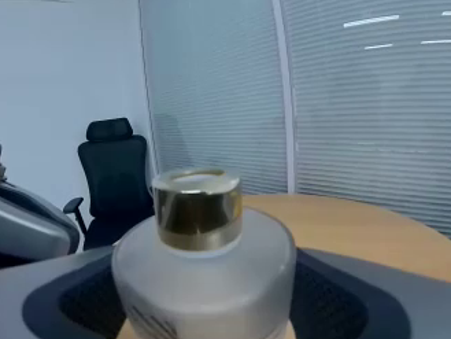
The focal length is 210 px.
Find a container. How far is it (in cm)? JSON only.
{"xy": [202, 317], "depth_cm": 4.8}
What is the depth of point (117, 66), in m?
1.59
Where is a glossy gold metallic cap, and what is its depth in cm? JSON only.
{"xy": [196, 205], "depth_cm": 5.9}
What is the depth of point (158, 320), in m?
0.05
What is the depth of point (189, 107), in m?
1.24
